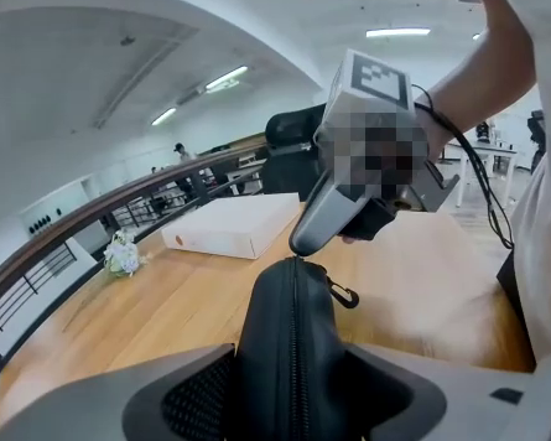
### Estimate, in the real 3D scene, the distance from the case near (292, 395) to the point at (421, 114).
Somewhere around 234 millimeters.

### How far into the scene is the case near (292, 395), counting from the camera?
The depth is 60 millimeters.

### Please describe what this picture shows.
The picture shows a gripper around a black zippered case at a wooden table, with a second handheld device reaching toward the case, a white box and white flowers on the table, and a large room with railings and ceiling lights beyond.

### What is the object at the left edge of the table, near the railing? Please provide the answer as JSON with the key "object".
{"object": "a small bunch of white flowers"}

### Looking at this photo, is the point at (389, 342) farther from the camera than the point at (306, 413)?
yes

### am i right that the point at (245, 94) is further from camera than the point at (421, 114)
yes

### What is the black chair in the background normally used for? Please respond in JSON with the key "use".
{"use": "sitting"}

